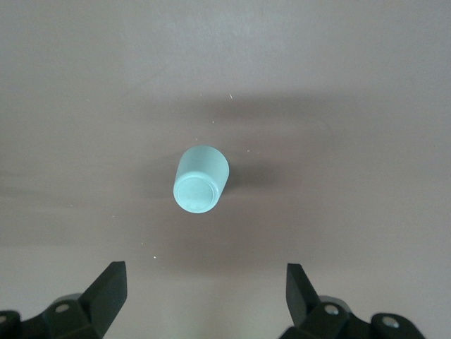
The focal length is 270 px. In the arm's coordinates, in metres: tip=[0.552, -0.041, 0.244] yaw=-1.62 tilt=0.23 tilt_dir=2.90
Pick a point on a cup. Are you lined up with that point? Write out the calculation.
Cup: at (201, 179)
Going straight down, the gripper lands at: (225, 154)
Offset right in the picture: about -0.025 m
Offset up in the picture: about -0.005 m
Picture right, in the arm's axes = (cos(yaw), sin(yaw)) = (cos(-1.62), sin(-1.62)) = (-0.049, -0.999)
Picture up, in the arm's axes = (-sin(yaw), cos(yaw)) = (0.999, -0.049)
Move = offset right * picture right + offset up * picture up = -0.025 * (-0.049, -0.999) + (-0.005) * (0.999, -0.049) = (-0.004, 0.025) m
Goal = tip + move = (0.552, -0.041) + (-0.004, 0.025) = (0.548, -0.016) m
Distance to move = sqrt((-0.004)^2 + 0.025^2) = 0.025 m
Lined up (within 0.02 m)? 0.025 >= 0.02, so no
